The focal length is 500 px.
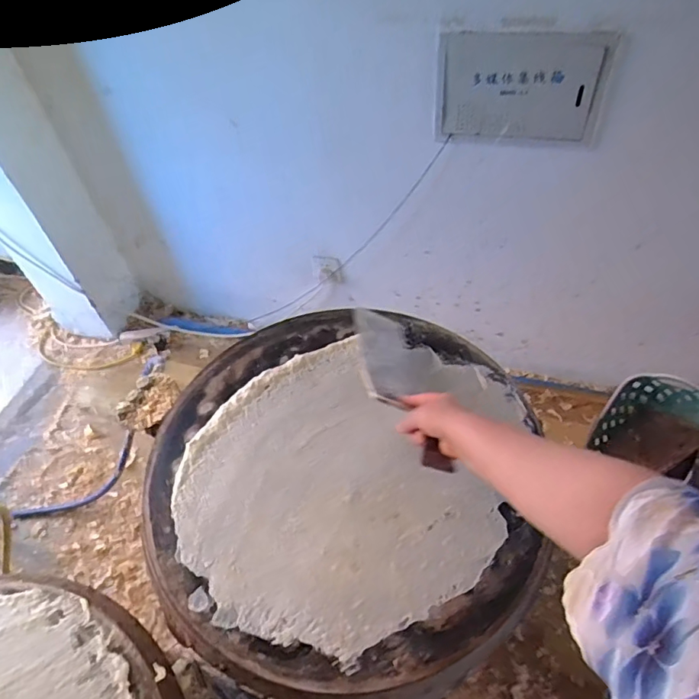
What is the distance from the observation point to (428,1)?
3.009ft

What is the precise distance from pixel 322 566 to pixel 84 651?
0.29 meters

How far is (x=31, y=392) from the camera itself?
1.74 metres

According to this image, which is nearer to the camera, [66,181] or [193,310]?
[66,181]

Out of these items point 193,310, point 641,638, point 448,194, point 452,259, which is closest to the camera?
point 641,638

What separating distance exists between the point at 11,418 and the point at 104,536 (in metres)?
0.58

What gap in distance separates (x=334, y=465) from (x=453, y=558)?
7.79 inches

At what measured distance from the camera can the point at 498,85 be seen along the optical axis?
986 millimetres

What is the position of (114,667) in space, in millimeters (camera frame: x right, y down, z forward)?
(-270, 366, 578)

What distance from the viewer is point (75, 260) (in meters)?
1.57

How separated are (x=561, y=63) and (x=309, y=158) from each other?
2.065ft

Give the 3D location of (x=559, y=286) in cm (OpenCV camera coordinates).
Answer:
(54.7, -16.4, 130.6)

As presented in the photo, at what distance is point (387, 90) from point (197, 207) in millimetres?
718

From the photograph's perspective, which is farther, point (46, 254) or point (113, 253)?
point (113, 253)

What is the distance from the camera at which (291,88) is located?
1195mm

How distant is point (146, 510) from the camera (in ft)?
2.30

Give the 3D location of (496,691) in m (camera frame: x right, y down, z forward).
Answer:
(0.326, 0.761, 1.115)

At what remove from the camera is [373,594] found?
1.986 ft

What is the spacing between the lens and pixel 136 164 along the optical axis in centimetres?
146.0

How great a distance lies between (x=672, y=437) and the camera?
2.750 ft

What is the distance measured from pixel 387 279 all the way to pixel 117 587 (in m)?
1.12

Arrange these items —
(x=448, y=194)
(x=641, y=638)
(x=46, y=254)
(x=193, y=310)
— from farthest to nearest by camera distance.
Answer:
1. (x=193, y=310)
2. (x=46, y=254)
3. (x=448, y=194)
4. (x=641, y=638)

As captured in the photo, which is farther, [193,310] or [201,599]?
[193,310]
